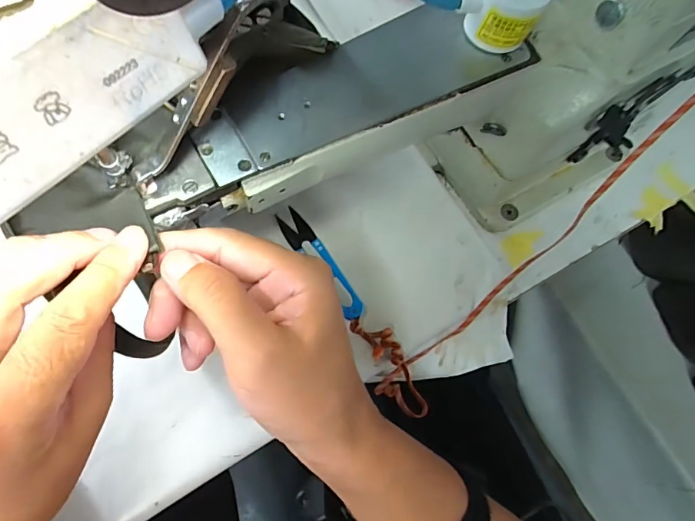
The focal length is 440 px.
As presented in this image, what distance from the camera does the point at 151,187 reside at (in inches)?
8.01

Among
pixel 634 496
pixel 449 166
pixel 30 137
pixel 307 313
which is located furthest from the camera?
pixel 634 496

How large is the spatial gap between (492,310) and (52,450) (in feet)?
1.030

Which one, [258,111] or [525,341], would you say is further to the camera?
[525,341]

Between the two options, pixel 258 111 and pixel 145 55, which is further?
pixel 258 111

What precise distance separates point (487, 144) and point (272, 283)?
216 mm

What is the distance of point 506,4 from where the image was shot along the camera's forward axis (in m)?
0.230

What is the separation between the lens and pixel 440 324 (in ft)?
1.127

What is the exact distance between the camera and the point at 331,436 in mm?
201

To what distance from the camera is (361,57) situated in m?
0.237

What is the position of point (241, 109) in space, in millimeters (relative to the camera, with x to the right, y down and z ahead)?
(-55, -78, 225)

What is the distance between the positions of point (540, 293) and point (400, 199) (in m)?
0.366

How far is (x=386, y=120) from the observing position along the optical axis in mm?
236

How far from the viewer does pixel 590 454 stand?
0.719 meters

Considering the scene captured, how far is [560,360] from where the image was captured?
2.127ft

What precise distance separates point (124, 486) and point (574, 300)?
21.63 inches

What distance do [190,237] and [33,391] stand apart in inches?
3.47

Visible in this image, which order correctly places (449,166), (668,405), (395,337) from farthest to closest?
(668,405)
(449,166)
(395,337)

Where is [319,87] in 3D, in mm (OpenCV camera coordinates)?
(-15, -91, 232)

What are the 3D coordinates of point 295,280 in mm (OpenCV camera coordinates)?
(-24, 9, 204)

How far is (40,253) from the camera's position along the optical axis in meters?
0.164

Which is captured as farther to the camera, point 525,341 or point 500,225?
point 525,341

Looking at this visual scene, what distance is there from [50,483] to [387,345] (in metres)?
0.215
